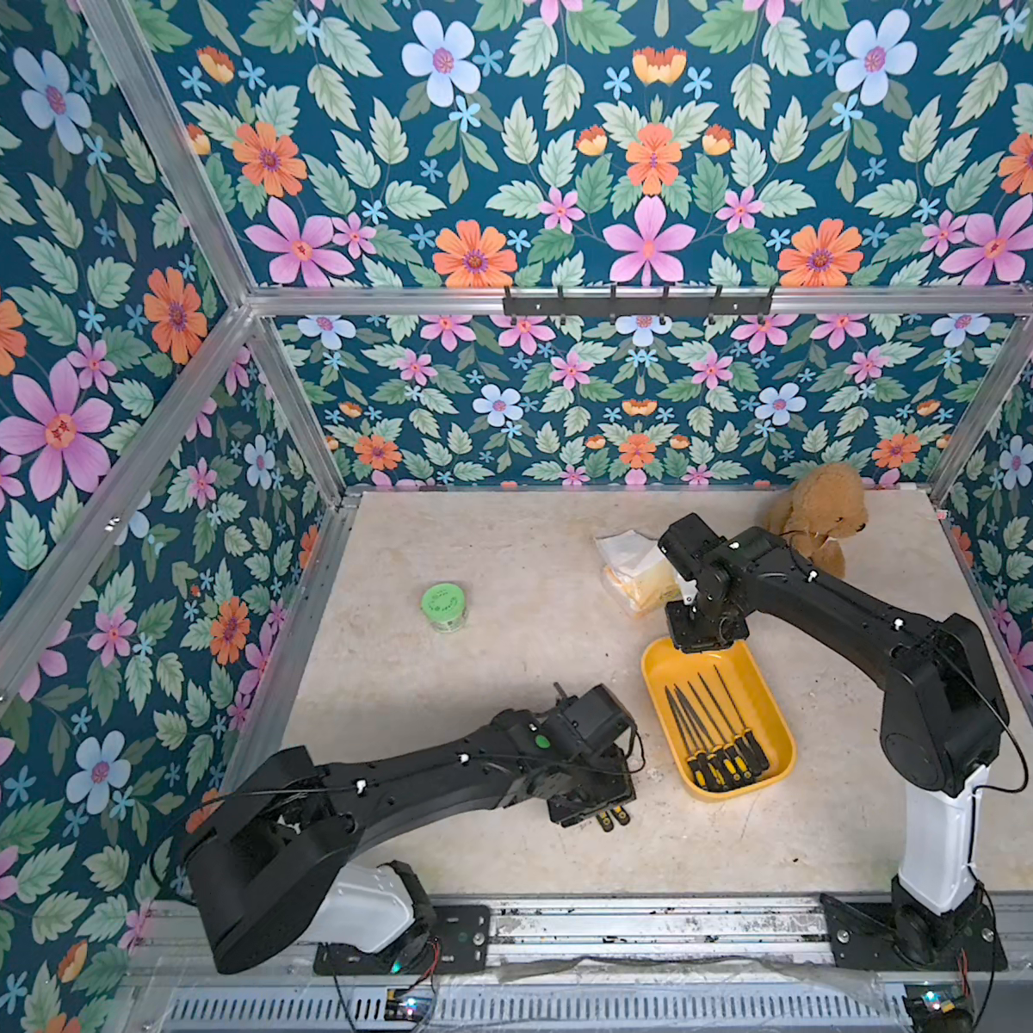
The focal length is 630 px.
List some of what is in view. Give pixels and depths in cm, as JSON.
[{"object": "perforated metal vent strip", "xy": [763, 1001], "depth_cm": 71.6}, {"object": "green round lid", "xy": [444, 604], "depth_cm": 100.5}]
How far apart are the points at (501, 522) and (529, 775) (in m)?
0.660
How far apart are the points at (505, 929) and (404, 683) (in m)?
0.381
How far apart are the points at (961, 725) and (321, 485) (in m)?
1.138
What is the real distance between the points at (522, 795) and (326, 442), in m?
0.846
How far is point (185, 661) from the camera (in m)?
0.855
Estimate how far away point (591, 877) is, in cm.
80.2
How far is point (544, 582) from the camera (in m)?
1.093
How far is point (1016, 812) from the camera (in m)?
0.857
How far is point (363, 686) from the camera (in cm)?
97.7
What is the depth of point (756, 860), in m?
0.816
